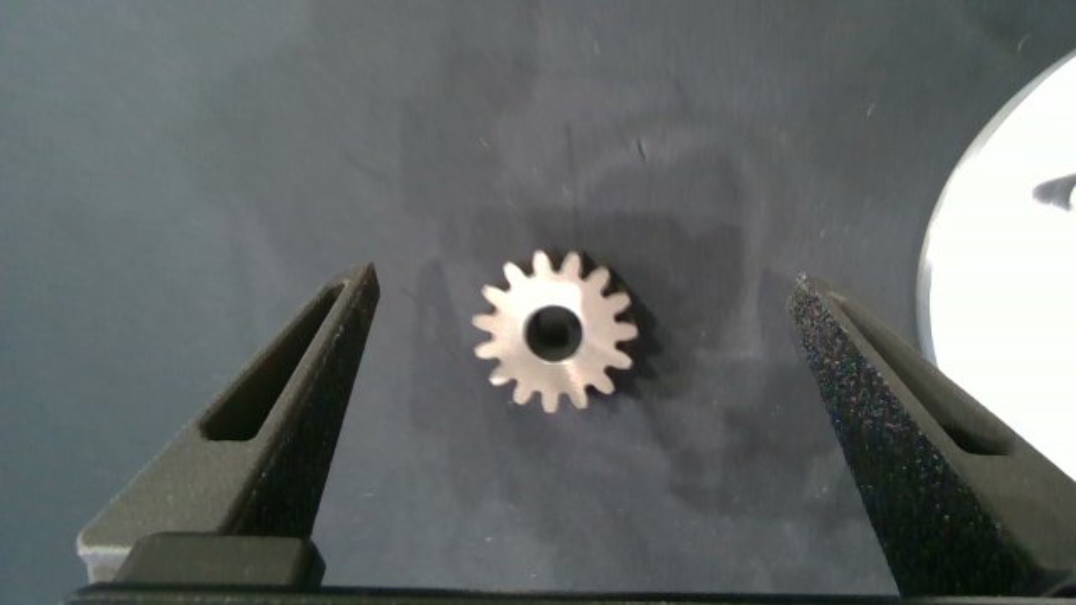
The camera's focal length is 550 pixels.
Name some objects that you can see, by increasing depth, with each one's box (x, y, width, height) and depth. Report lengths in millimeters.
- white round disc: [918, 54, 158, 425]; 142 mm
- metal gear: [472, 250, 167, 163]; 150 mm

